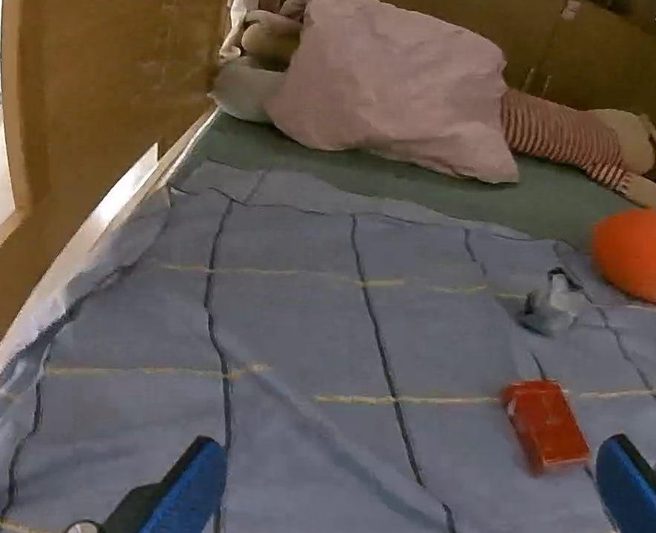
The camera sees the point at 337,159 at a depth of 76 centimetres.
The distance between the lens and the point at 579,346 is 47 centimetres.
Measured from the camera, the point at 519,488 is 31 centimetres away.
